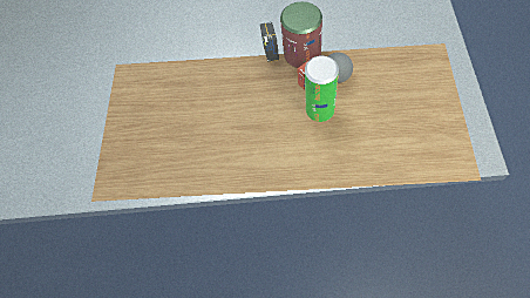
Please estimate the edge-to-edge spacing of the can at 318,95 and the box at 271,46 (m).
0.112
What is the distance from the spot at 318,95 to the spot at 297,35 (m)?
0.123
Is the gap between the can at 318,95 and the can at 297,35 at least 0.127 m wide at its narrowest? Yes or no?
No.
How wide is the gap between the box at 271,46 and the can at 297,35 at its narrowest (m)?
0.010
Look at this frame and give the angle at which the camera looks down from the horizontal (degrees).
65
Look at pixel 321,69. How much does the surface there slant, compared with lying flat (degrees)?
0
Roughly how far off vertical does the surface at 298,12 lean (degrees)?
90
